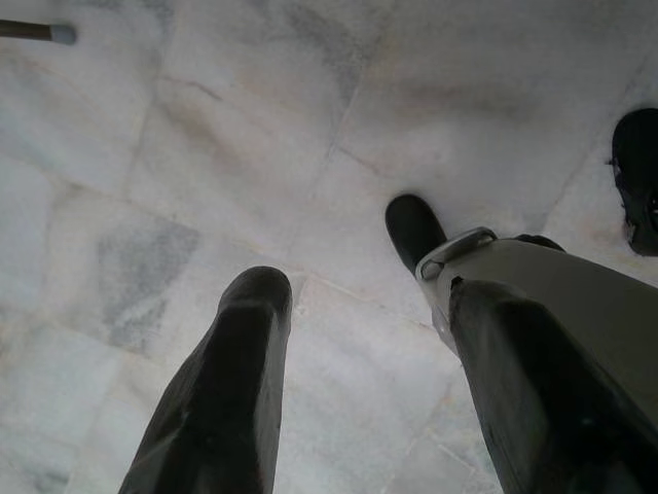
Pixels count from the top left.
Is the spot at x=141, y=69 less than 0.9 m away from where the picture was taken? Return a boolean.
true

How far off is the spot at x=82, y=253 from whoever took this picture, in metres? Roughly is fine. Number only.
0.69

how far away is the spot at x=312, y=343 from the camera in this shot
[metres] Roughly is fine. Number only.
0.67

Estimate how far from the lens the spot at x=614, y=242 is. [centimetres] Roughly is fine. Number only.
59

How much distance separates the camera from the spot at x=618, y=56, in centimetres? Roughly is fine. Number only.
54

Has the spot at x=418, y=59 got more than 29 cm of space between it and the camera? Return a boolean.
true

